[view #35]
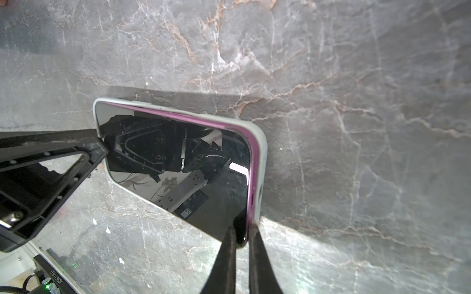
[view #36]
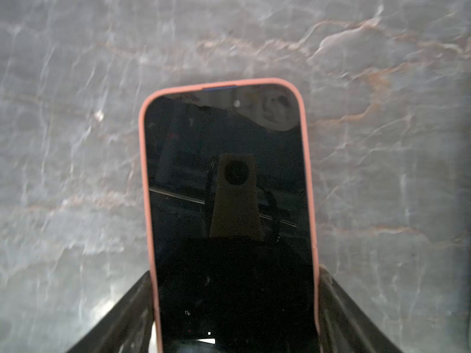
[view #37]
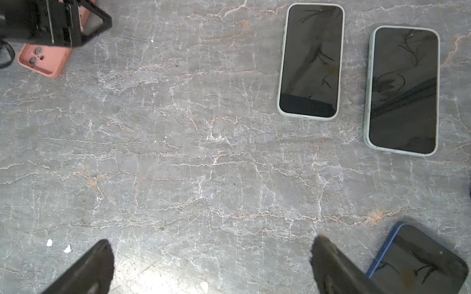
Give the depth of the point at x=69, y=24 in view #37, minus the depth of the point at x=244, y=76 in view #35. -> 14.9cm
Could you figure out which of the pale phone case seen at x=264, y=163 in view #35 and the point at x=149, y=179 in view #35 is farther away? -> The point at x=149, y=179 in view #35
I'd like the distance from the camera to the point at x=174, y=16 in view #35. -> 10.1cm
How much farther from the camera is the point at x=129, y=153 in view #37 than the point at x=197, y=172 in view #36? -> 21.7cm
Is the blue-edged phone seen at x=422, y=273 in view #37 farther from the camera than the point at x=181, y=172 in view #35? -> Yes
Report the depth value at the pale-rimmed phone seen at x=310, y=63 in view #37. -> 30.1cm
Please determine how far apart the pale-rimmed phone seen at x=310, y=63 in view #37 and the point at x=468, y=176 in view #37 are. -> 21.3cm
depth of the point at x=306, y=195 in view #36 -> 9.1cm
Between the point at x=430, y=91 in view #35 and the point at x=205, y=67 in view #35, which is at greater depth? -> The point at x=205, y=67 in view #35
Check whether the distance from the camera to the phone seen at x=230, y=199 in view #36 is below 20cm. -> Yes
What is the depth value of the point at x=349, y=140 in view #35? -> 7.7cm
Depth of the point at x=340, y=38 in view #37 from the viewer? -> 30.2cm
